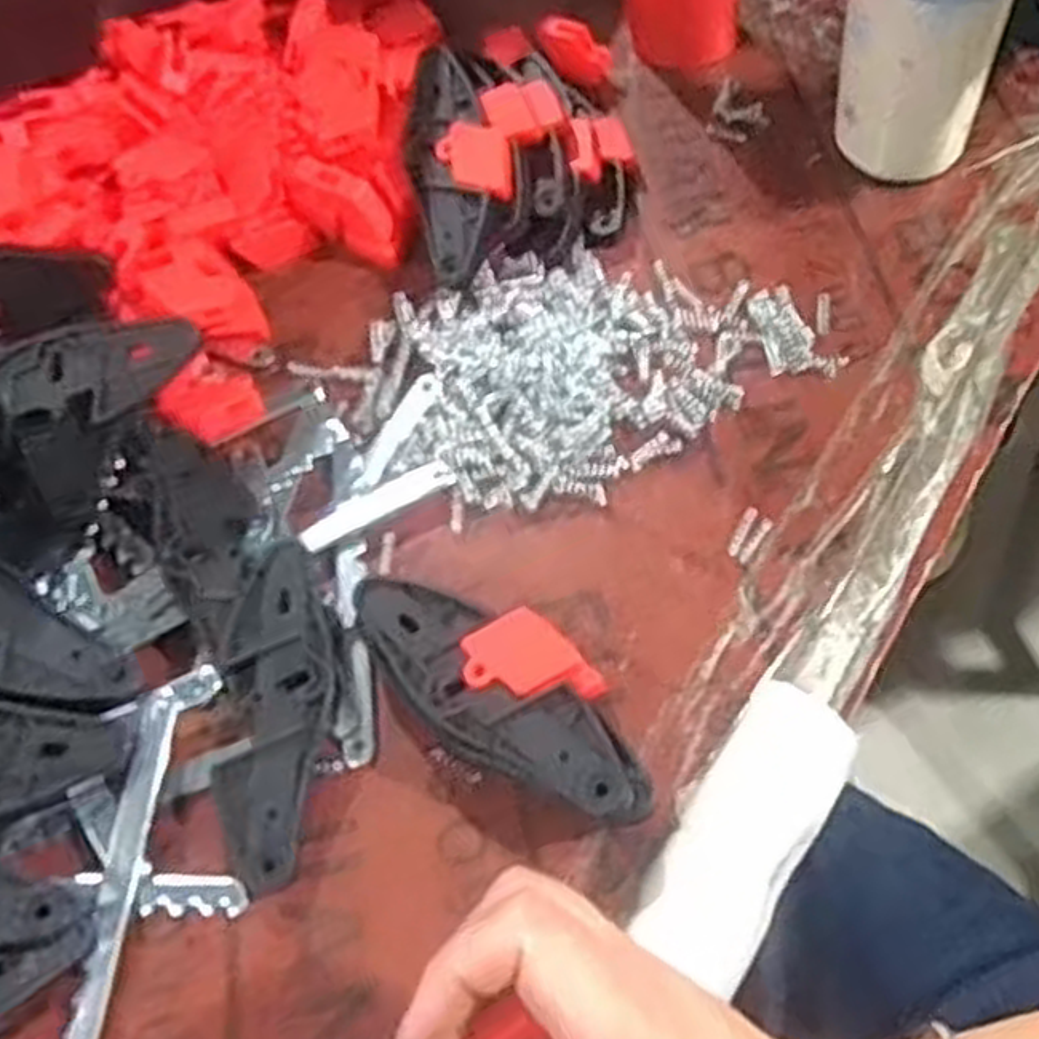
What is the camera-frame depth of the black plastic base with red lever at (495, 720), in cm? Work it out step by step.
Edges: (358, 587), (639, 823)
Physical size parallel to the image plane ≈ 13.8 cm
Size in pixels = sqrt((639 - 358)^2 + (823 - 587)^2) = 367 px
Focal length ≈ 1120 px
Depth = focal length * physical size / size in pixels = 1120 * 13.8 / 367 = 42.1 cm
